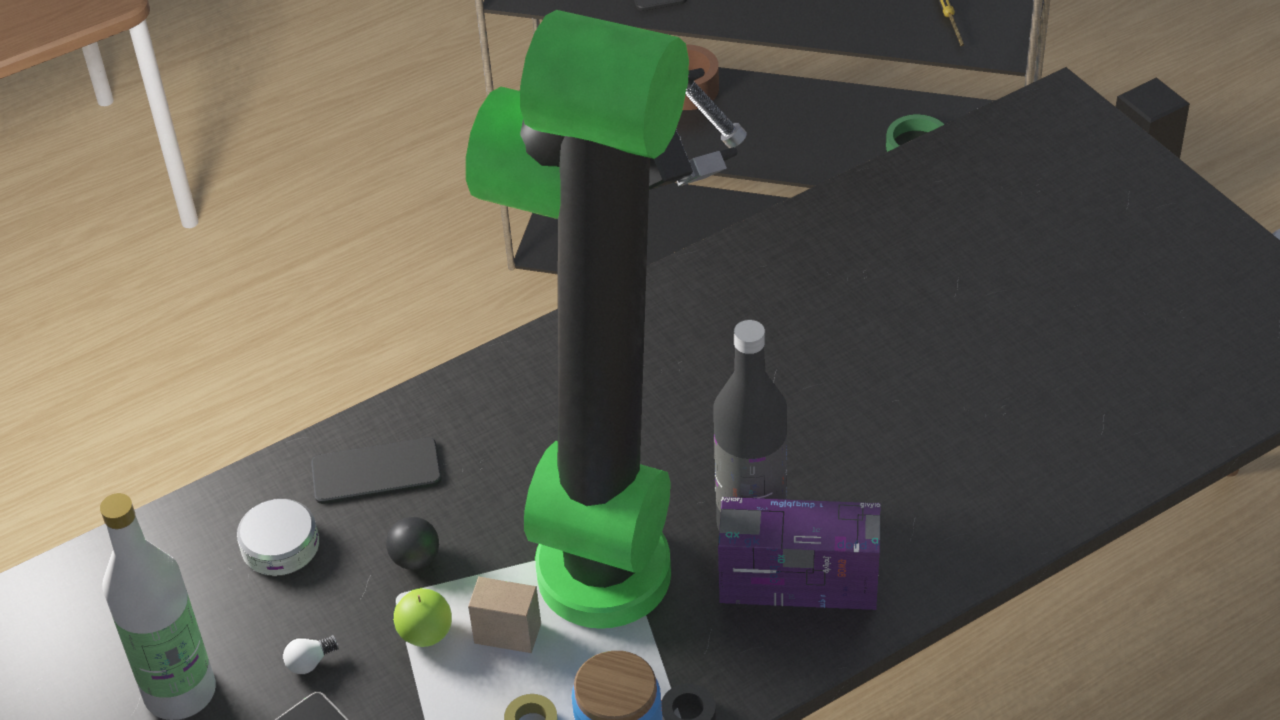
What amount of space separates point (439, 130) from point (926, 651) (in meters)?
1.357

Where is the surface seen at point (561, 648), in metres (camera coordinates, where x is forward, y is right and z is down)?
(2.304, -0.082, 0.301)

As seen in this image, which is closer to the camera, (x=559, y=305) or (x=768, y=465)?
(x=559, y=305)

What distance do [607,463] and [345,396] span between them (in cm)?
132.2

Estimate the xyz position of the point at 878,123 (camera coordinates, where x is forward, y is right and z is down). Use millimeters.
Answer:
(3415, 369, -366)

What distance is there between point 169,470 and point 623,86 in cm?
165.2

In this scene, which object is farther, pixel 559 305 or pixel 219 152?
pixel 219 152

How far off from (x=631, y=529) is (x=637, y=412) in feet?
0.402

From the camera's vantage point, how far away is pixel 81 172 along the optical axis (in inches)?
150.68

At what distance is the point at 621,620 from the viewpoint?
2.308 meters

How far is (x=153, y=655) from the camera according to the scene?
2182mm

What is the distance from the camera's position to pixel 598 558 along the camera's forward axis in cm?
225.3

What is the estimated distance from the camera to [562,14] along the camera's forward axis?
77.52 inches

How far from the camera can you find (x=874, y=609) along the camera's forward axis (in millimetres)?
2319

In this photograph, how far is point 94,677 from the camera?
230.5 centimetres

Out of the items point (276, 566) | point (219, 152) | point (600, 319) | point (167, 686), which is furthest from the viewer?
point (219, 152)

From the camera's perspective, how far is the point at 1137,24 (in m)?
3.974

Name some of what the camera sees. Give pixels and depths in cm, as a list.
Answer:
- box [505,614]: 225.9 cm
- bottle [154,618]: 214.2 cm
